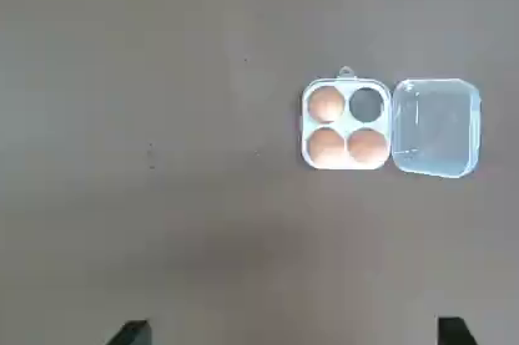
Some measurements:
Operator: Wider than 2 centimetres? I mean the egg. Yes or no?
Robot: yes
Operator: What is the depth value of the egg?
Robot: 54.6 centimetres
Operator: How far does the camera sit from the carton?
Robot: 55.6 centimetres
